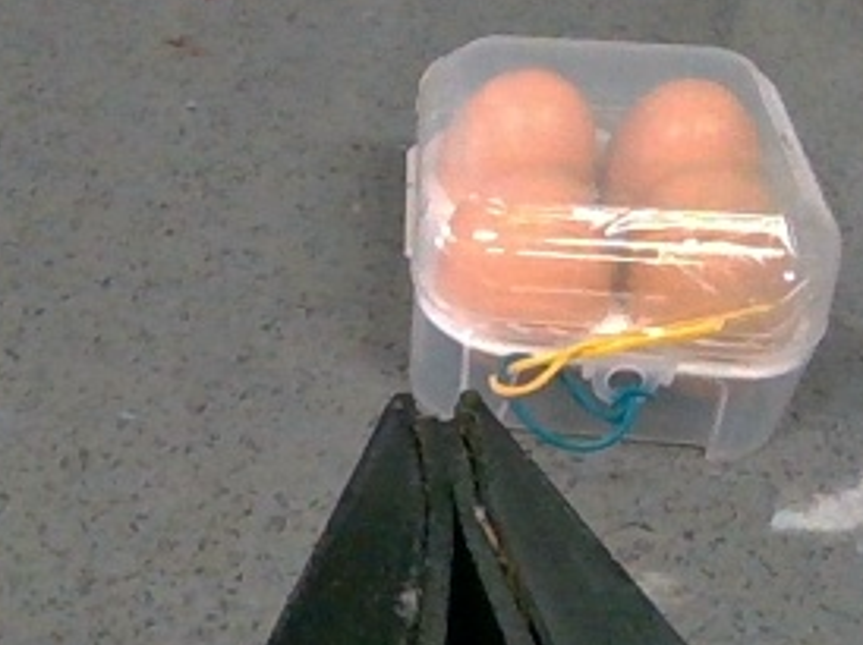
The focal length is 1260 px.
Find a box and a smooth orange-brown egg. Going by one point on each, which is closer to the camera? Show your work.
Box: pixel (615, 218), depth ≈ 29.3 cm
Smooth orange-brown egg: pixel (527, 124), depth ≈ 32.3 cm
Compare the depths: 29.3 < 32.3
Closer: box
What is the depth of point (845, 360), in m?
0.344
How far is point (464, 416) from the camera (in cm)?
9.8
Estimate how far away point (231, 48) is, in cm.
46.6
